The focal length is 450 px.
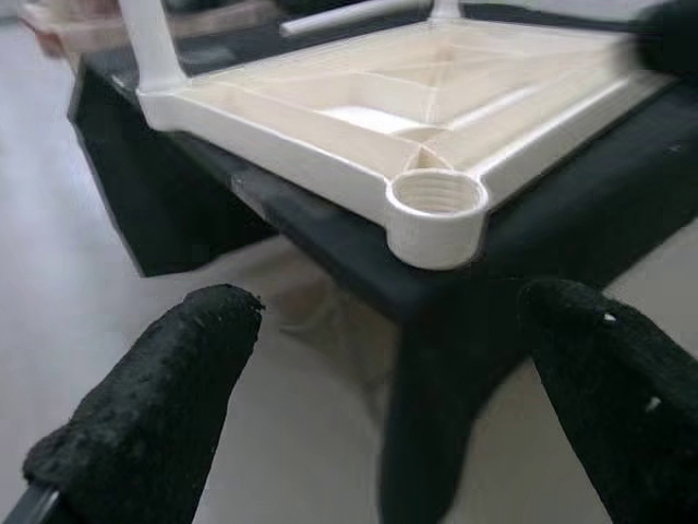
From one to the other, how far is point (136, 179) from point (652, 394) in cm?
98.0

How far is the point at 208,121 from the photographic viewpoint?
42.9 cm

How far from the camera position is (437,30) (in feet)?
2.192

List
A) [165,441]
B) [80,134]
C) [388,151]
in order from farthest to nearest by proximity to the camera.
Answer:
1. [80,134]
2. [388,151]
3. [165,441]

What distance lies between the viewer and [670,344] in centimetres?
7.0

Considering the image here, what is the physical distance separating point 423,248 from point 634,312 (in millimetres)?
182

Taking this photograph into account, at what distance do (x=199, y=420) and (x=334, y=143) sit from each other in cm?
29.0

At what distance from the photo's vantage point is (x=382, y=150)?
1.019 feet

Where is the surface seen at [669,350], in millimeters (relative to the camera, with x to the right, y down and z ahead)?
(48, 13, 68)

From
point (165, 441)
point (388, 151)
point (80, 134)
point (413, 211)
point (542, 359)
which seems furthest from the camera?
point (80, 134)

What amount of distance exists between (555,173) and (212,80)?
0.372m

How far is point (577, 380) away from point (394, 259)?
0.666ft

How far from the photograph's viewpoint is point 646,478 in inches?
2.51

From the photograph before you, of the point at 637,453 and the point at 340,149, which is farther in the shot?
the point at 340,149

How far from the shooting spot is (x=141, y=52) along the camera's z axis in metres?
0.478

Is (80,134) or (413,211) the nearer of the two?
(413,211)

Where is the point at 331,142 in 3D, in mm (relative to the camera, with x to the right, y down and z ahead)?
(-18, -92, 340)

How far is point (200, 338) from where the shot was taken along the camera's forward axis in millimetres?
76

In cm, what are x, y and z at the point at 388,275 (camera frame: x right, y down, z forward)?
(2.1, 0.7, 27.1)

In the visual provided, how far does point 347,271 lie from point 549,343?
0.198 meters

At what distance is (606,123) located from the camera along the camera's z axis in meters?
0.390

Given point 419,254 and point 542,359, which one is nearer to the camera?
point 542,359

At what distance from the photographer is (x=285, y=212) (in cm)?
33.6
